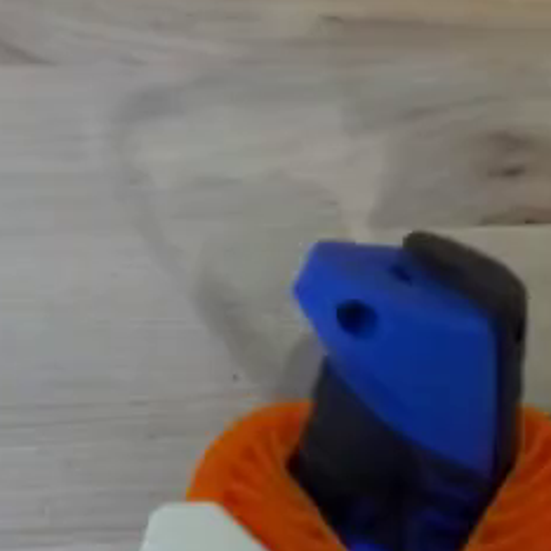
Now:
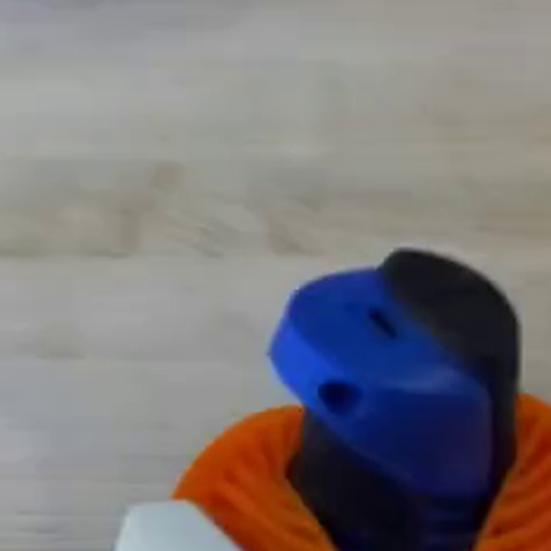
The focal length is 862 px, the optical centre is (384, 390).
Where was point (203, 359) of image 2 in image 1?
out of view
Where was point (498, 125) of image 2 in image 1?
out of view
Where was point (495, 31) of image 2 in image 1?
out of view
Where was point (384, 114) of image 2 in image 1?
out of view
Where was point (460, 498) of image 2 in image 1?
moved
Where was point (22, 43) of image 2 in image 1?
out of view
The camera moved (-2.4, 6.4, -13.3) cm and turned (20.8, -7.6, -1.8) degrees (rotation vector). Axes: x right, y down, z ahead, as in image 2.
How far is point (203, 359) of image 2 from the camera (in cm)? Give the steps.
Match in image 1: out of view, so can't triangulate
Estimated depth ~ 39.5 cm
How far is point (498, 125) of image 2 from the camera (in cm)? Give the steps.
Match in image 1: out of view, so can't triangulate
Estimated depth ~ 40.5 cm
